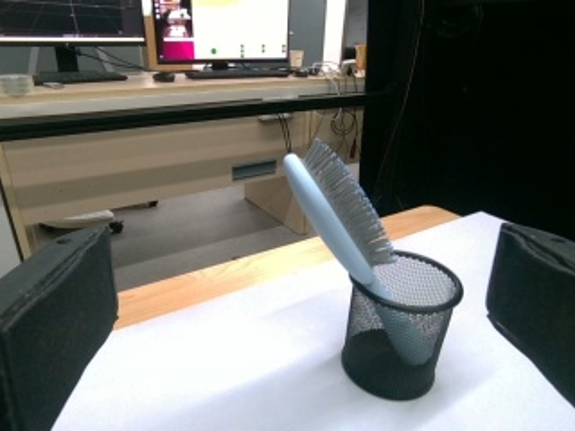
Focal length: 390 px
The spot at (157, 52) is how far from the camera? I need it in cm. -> 159.2 cm
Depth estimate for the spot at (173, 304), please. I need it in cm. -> 46.4 cm
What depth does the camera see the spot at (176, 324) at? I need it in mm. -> 405 mm
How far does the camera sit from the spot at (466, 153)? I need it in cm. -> 157.8 cm
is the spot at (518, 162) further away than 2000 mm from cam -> No
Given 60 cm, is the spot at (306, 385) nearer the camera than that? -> Yes
